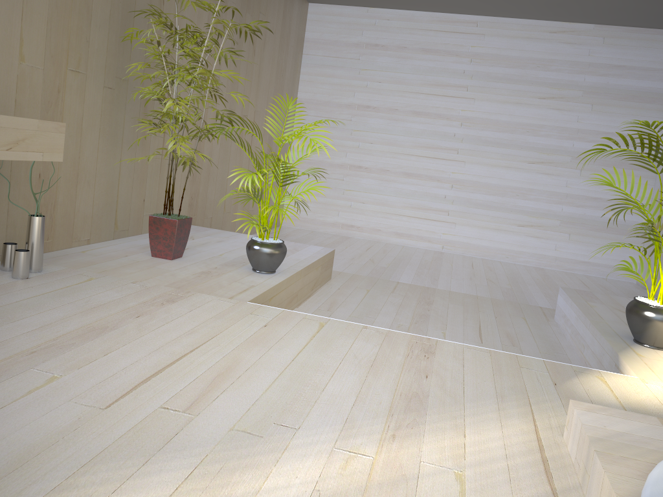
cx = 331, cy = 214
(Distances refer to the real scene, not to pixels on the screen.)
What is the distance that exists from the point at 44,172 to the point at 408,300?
273 cm

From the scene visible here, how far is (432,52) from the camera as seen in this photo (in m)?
7.33

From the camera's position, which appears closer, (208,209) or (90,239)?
(90,239)

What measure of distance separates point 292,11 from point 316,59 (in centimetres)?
80

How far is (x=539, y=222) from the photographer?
7188 millimetres

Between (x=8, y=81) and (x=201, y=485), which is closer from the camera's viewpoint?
(x=201, y=485)

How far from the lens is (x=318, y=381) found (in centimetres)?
201

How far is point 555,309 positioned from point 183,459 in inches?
164

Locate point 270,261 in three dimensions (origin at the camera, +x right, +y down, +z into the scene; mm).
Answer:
(-377, 293, 3529)

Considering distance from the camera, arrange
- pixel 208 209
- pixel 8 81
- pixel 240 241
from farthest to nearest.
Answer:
pixel 208 209
pixel 240 241
pixel 8 81

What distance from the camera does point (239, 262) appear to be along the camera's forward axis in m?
3.84

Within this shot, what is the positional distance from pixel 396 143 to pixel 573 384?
544 cm

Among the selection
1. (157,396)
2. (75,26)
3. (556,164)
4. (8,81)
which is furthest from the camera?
(556,164)

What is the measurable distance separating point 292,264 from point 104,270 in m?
1.30

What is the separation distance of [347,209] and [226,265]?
13.6 ft

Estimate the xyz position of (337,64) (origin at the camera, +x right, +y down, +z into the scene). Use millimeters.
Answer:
(82, -1989, 7611)

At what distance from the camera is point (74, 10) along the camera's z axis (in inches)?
130

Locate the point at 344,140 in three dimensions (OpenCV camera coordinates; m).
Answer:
(0.18, -0.98, 7.66)

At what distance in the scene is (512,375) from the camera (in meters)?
2.33

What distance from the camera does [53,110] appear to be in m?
3.27

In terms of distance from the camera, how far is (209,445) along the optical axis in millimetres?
1492

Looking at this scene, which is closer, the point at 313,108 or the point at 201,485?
the point at 201,485

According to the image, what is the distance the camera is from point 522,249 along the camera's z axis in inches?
286
